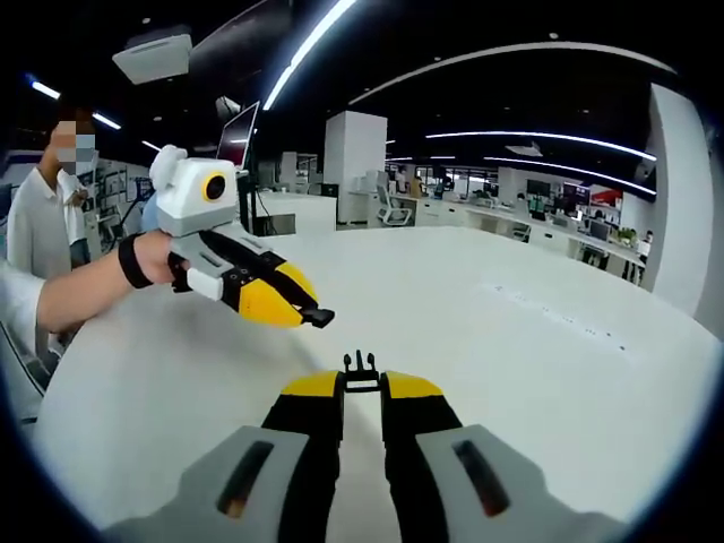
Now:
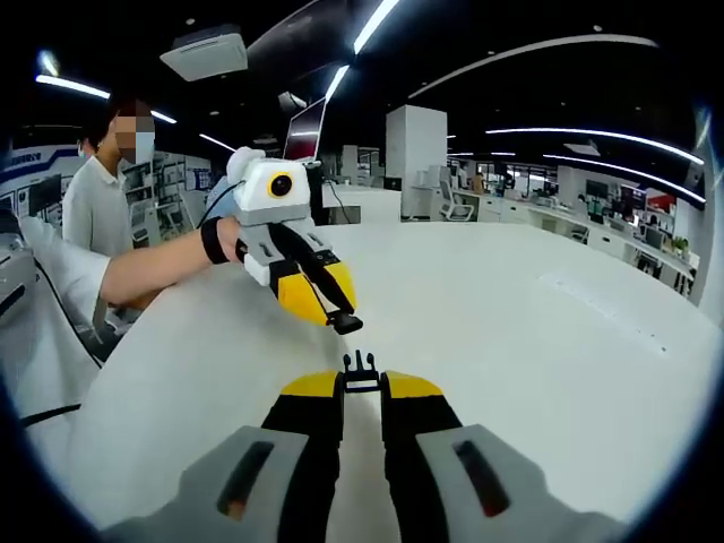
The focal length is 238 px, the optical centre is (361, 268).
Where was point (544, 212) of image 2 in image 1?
[484, 212]
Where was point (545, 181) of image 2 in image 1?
[485, 182]
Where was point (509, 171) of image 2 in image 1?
[448, 174]
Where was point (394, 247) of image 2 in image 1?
[317, 259]
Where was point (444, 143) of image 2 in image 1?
[382, 148]
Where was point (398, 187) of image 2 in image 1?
[335, 193]
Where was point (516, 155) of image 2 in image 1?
[456, 158]
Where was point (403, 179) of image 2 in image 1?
[340, 185]
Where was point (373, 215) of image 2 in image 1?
[309, 223]
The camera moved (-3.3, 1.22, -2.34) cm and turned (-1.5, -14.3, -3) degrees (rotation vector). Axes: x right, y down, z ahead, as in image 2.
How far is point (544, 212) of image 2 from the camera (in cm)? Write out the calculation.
Match in image 1: (484, 212)
Lens distortion: too large to triangulate
Depth by eye ≈ 197.9 cm
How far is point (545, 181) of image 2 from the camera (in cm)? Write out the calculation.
Match in image 1: (485, 182)
Lens distortion: too large to triangulate
Depth by eye ≈ 371.0 cm
